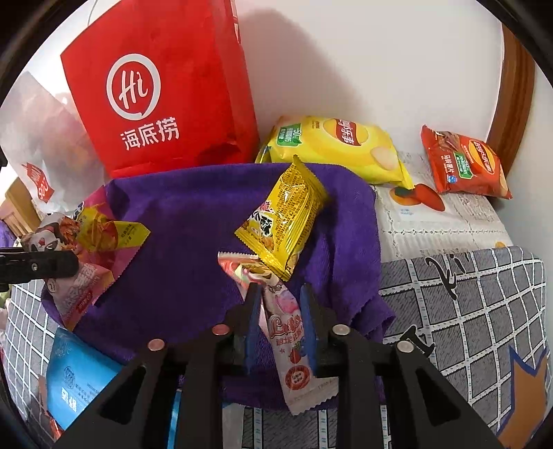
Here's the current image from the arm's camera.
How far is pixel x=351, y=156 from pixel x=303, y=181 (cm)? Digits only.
10
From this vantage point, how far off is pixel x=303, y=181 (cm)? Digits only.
16
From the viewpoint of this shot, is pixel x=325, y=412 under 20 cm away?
yes
